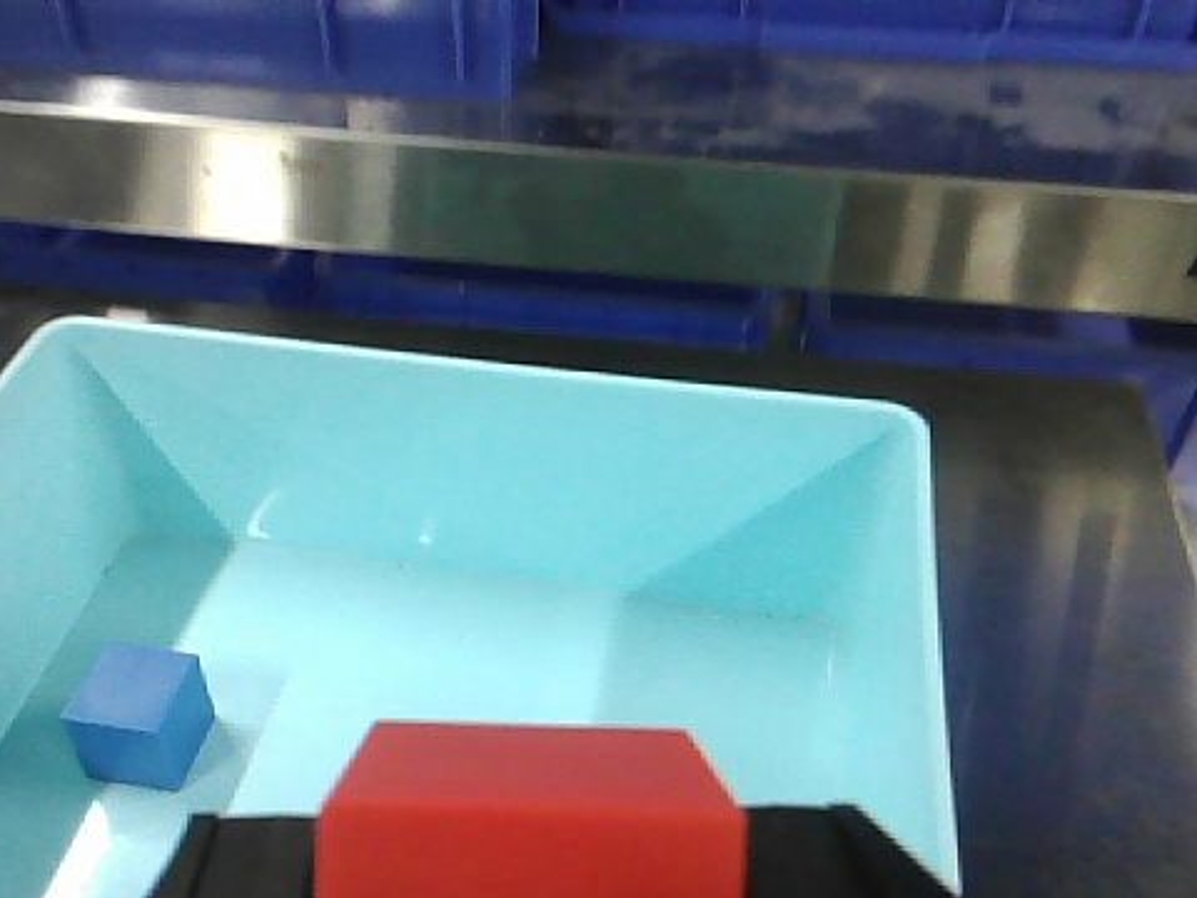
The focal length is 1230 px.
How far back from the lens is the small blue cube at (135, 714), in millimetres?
403 millimetres
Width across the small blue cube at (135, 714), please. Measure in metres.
0.050 metres
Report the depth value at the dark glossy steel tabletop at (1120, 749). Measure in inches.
17.4 inches
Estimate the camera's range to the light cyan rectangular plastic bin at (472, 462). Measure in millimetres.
462 millimetres
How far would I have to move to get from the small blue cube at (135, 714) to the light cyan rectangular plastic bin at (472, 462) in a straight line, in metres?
0.150 metres
